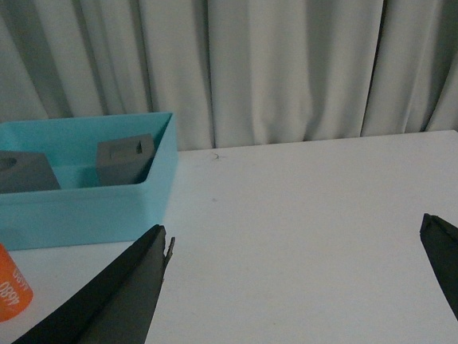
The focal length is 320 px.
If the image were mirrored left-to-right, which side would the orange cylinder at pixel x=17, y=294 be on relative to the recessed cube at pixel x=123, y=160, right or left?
right
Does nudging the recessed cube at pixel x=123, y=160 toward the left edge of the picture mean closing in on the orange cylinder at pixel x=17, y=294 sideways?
yes
